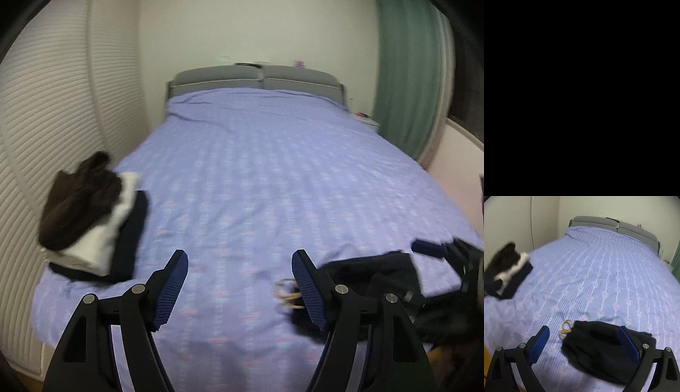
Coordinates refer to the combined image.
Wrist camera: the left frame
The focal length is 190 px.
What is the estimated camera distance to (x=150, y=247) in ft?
1.220

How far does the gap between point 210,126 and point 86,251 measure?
2.972 ft

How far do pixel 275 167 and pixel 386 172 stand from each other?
49.2cm

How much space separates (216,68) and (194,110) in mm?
792

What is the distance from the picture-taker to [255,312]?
0.909 feet

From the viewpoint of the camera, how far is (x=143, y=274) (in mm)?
327

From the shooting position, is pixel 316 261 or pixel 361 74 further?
pixel 361 74

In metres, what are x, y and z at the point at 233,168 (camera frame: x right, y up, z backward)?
(-0.022, 0.115, -0.593)

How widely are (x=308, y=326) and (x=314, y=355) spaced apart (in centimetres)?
5.7

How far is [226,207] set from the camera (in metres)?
0.459

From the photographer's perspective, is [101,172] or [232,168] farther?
[232,168]

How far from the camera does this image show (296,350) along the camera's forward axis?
0.222 metres

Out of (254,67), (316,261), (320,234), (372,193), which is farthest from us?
(254,67)

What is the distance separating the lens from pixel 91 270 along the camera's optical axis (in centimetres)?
25.3

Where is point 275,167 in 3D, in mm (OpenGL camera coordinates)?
(115, 124, -594)

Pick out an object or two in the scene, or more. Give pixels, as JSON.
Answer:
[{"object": "pants", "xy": [372, 281]}]

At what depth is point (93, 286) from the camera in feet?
0.944

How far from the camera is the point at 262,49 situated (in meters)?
1.527
